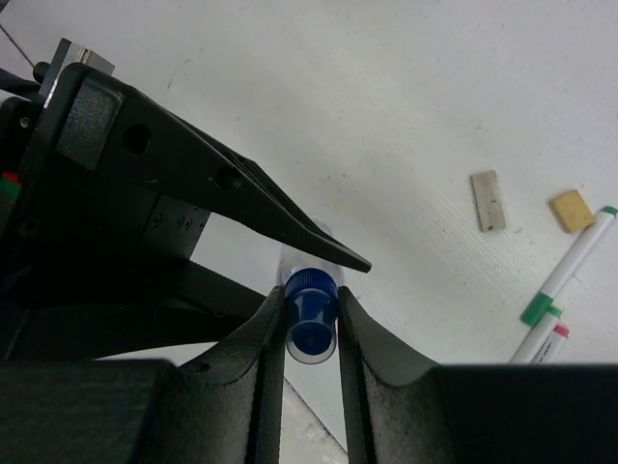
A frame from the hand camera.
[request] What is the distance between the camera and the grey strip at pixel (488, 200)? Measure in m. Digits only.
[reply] 0.340
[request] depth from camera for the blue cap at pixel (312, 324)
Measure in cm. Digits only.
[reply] 13.3
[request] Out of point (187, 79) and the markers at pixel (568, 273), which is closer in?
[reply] markers at pixel (568, 273)
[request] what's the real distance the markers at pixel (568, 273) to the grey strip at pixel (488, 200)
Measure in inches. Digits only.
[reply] 3.7
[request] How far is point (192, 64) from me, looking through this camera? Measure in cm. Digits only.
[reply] 42.5
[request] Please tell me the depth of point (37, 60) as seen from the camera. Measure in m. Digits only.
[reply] 0.479
